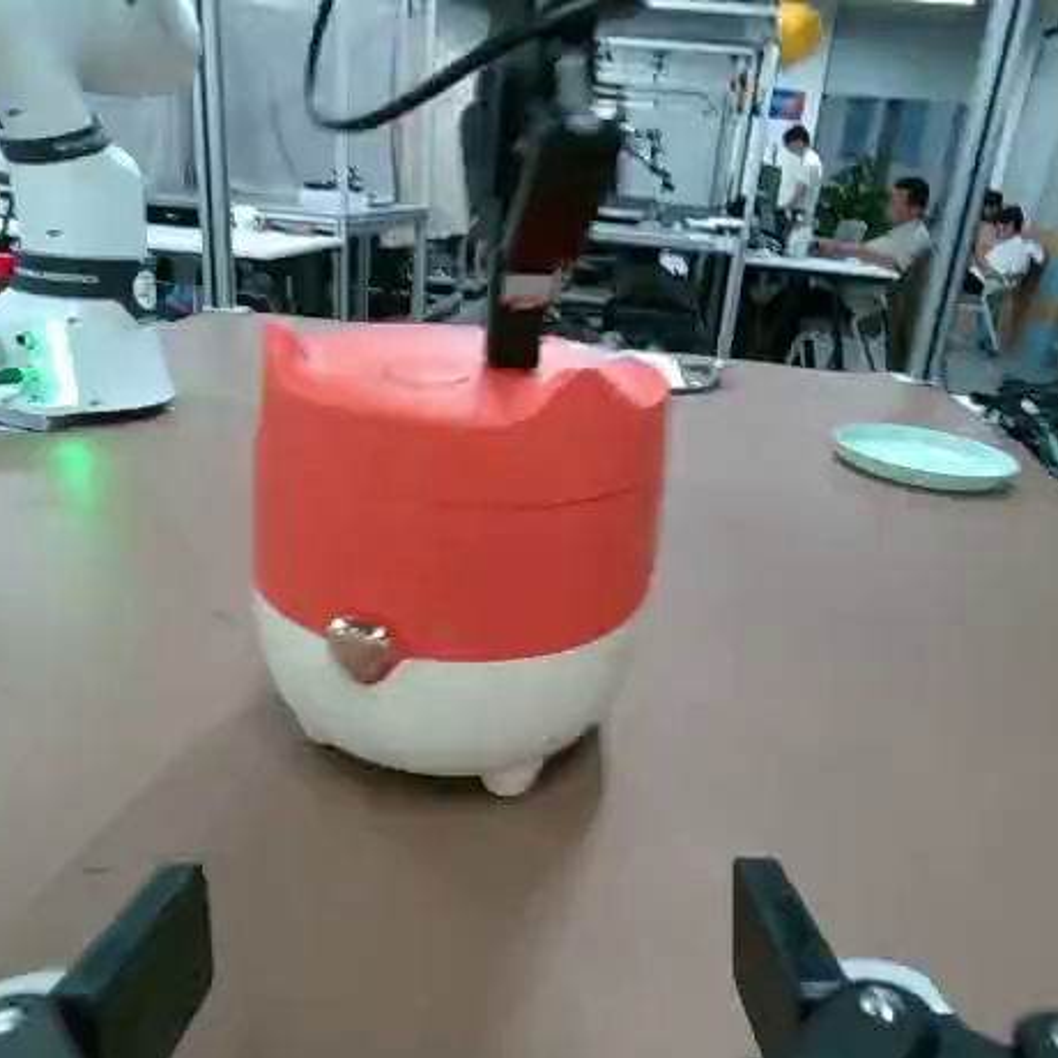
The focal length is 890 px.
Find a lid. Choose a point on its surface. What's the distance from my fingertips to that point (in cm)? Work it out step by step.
Where the fingertips would meet: pixel (478, 867), depth ≈ 15.6 cm
Lid: pixel (394, 412), depth ≈ 30.0 cm
Forward = object depth - fingertip depth = 30.0 - 15.6 = 14.4 cm
Right of the fingertips ≈ -3.6 cm
Down from the fingertips ≈ -10.3 cm
Distance = √(forward² + right² + down²) = √(14.4² + (-3.6)² + (-10.3)²) = 18.1 cm
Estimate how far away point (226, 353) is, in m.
1.174
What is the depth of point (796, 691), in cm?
50.0
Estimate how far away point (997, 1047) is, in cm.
9.7
